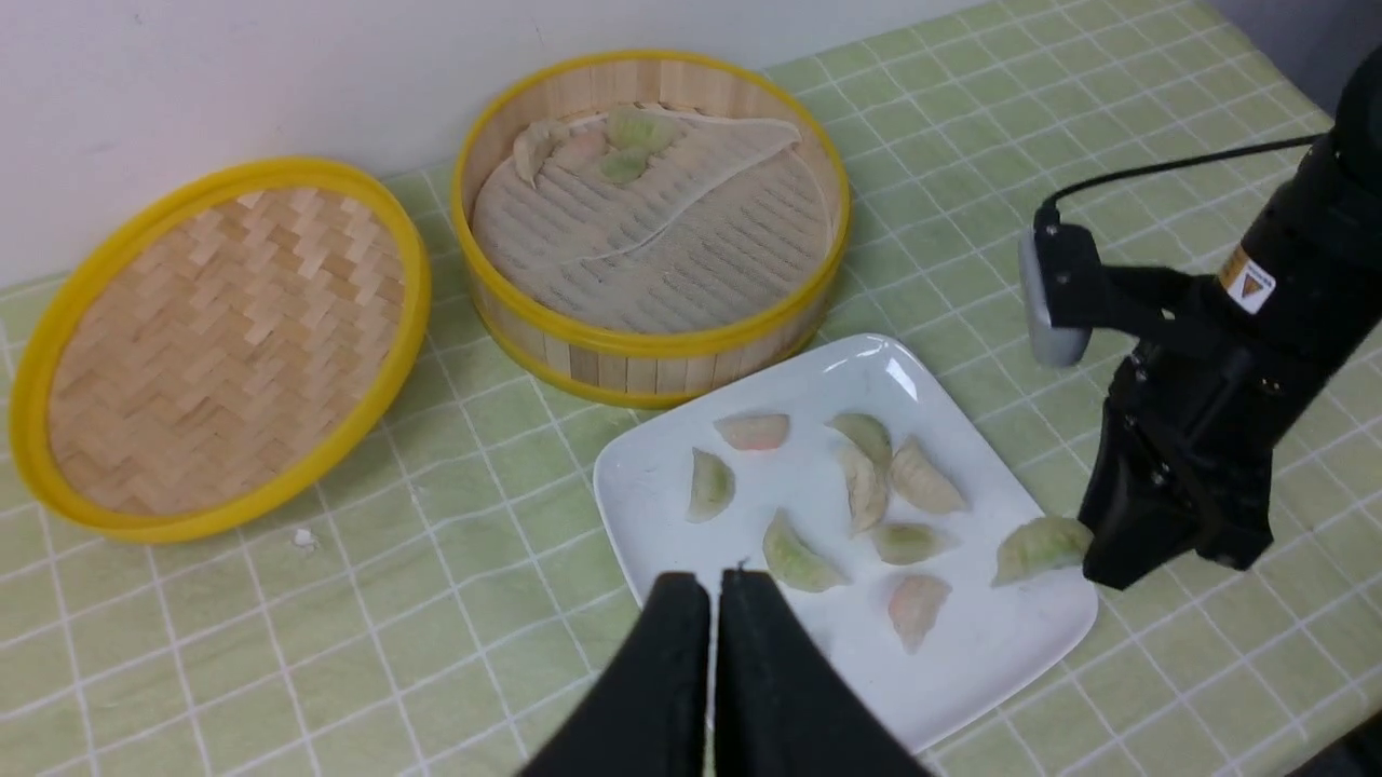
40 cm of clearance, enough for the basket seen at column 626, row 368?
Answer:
Yes.
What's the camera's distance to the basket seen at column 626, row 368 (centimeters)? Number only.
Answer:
58.6
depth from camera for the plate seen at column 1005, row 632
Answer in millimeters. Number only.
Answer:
552
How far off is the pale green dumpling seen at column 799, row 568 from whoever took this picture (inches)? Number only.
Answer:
21.8
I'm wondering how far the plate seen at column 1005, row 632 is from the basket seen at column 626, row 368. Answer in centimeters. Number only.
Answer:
26.6
